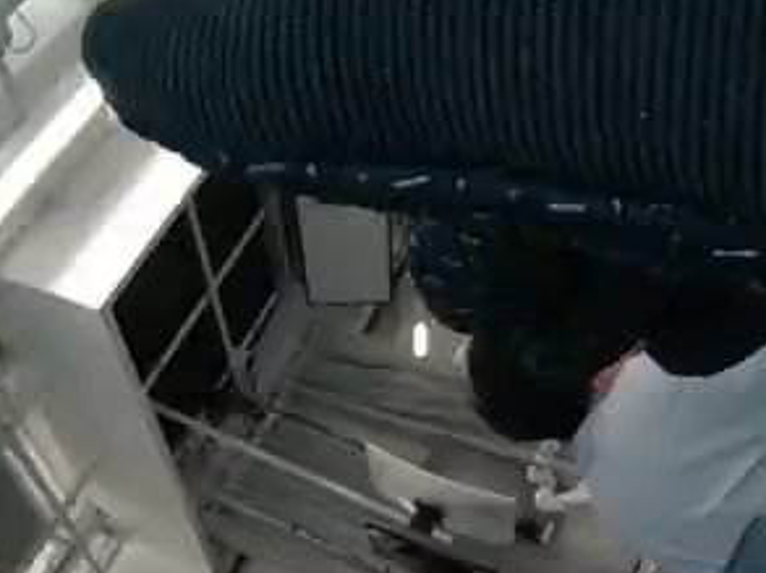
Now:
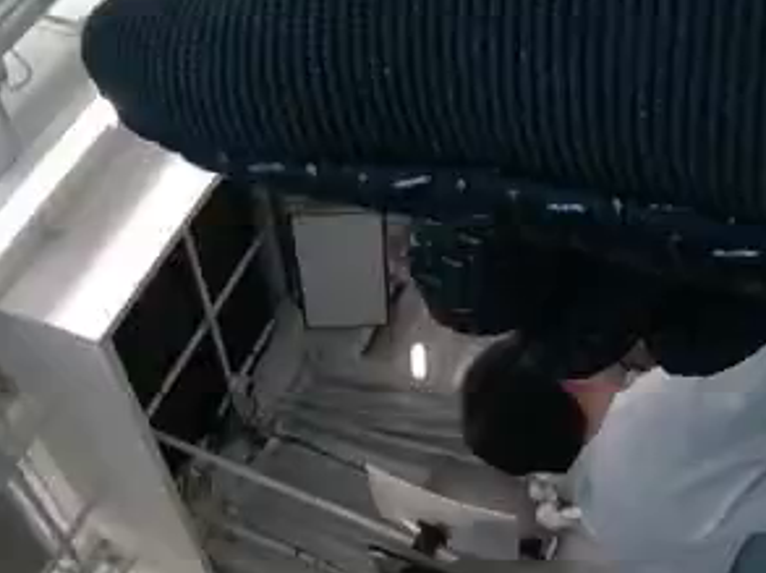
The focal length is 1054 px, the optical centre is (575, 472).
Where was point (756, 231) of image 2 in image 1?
on the gripper
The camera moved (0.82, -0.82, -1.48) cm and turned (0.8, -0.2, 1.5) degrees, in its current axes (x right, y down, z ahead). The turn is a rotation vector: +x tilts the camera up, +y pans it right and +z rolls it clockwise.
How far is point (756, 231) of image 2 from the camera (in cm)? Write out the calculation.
Same point in image 1: it moves with the camera, so can't triangulate
Depth: about 8.2 cm
